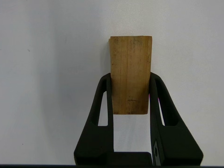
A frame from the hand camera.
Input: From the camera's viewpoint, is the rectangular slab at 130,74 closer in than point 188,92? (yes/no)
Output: Yes.
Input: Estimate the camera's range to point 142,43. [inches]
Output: 4.2in.
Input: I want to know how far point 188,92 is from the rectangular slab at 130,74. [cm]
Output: 13.0cm.
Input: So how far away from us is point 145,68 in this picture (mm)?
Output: 111mm.
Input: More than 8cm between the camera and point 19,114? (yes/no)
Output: Yes.
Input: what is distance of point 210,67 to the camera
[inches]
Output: 7.9in.
